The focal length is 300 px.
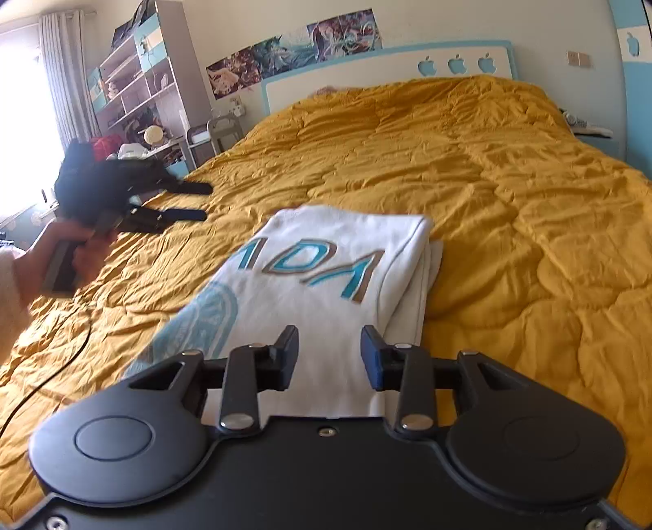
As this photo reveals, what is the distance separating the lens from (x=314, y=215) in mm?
412

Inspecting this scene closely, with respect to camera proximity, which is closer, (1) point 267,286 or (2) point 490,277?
(2) point 490,277

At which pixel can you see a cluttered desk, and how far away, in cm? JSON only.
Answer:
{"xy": [158, 150], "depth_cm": 172.5}

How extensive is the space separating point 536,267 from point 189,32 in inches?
100.63

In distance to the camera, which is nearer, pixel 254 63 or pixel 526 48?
pixel 526 48

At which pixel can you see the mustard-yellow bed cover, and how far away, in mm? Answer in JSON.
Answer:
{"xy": [509, 204], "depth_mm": 372}

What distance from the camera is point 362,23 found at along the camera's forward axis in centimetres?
135.7

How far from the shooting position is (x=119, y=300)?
0.423m

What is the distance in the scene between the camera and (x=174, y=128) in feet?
6.347

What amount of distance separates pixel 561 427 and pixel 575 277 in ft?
0.808

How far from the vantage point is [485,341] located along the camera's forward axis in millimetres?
195

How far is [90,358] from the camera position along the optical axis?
28.8 centimetres

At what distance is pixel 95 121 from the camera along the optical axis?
6.488 ft

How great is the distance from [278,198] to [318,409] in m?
0.501

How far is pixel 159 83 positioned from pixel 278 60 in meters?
0.974

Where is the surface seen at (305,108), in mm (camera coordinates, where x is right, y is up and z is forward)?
(-118, 783, 1408)

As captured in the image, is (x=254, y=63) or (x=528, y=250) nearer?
(x=528, y=250)

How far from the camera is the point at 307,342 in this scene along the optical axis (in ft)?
0.701

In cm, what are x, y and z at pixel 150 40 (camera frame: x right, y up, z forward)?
(-127.7, 158.5, 144.7)

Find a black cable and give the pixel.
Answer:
(57,372)
